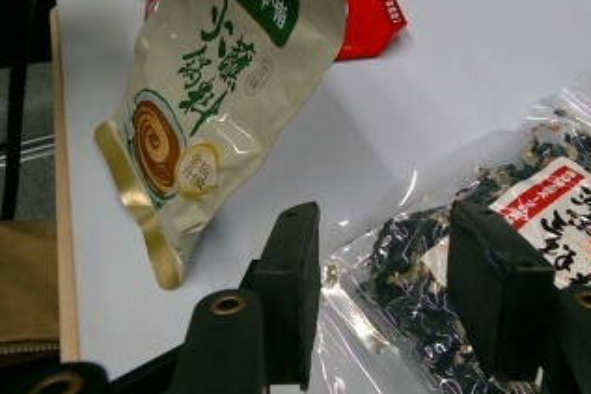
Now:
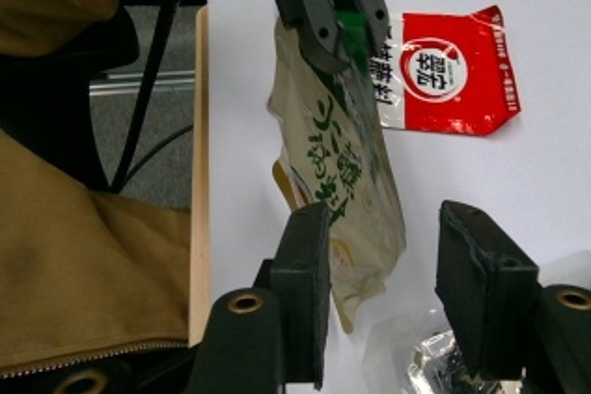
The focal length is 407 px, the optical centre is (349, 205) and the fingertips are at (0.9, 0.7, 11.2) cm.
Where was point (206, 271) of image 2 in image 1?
[74, 251]
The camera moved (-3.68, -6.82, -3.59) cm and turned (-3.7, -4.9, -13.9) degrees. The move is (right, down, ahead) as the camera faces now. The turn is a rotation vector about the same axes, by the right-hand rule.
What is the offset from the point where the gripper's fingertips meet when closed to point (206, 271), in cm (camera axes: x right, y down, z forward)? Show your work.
Same point in image 1: (74, 251)
Lens distortion: small
Corrected for the turn = (74, 251) rotated by (3.7, 4.9, 13.9) degrees = (122, 163)
Parallax in y = 163 - 271 = -108 px
Pixels from centre = 163 - 205 = -42 px
Depth = (focal length * move down - pixels from centre * move ahead) / parallax = (407 * (-6.82) - (-42) * (-3.59)) / (-108) = (-2775.74 - 150.78) / (-108) = -2926.52 / (-108) = 27.1 cm
Right of the camera = (x - centre x) * depth / focal length = (206 - 349) * 27.1 / 407 = -9.5 cm
Down from the camera = (y - centre y) * depth / focal length = (271 - 205) * 27.1 / 407 = 4.4 cm
From the fingertips = (right, down, depth) - fingertips = (-9.5, 4.4, 27.1) - (0.9, 0.7, 11.2) = (-10.4, 3.7, 15.9) cm
Would closing now pinch that exact spot? no
